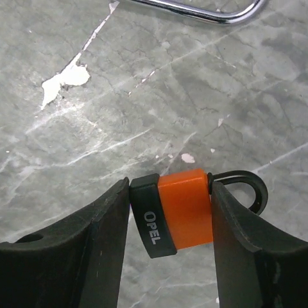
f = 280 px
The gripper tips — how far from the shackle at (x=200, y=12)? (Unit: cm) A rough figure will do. about 9 cm
